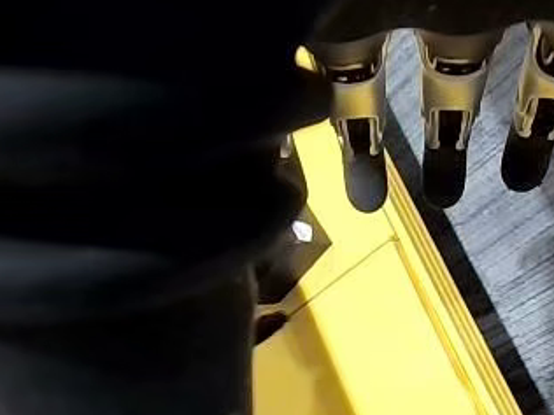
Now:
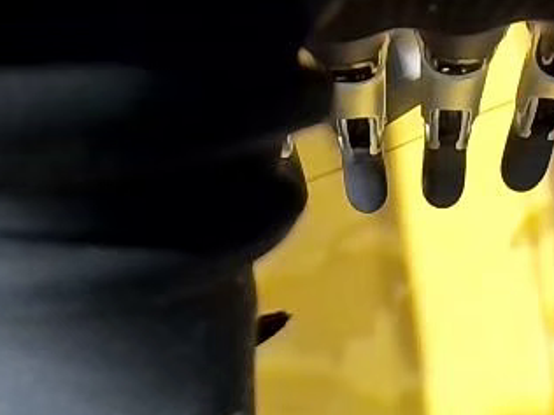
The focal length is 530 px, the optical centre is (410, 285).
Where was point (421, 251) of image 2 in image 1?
[354, 389]
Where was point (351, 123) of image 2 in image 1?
on the gripper
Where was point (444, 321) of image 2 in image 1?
out of view
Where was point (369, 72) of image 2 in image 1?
on the gripper
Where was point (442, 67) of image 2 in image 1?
on the gripper
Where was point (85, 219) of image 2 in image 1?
on the gripper
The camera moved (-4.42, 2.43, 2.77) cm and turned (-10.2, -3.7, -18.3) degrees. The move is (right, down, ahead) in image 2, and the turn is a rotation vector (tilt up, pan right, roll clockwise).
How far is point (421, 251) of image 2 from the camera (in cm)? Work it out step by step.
Match in image 1: (354, 389)
Lens distortion: small
Corrected for the turn = (354, 389) rotated by (10.2, 3.7, 18.3) degrees = (374, 278)
Parallax in x = 374 − 421 = -47 px
Pixels from centre = 374 − 410 = -36 px
Depth = (focal length × move right − pixels from centre × move ahead) / parallax = (530 × (-4.42) − (-36) × 2.77) / (-47) = (-2342.6 − (-99.72)) / (-47) = -2242.88 / (-47) = 47.7 cm
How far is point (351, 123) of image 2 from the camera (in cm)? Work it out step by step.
Match in image 1: it moves with the camera, so can't triangulate
Estimated depth ≈ 14.4 cm
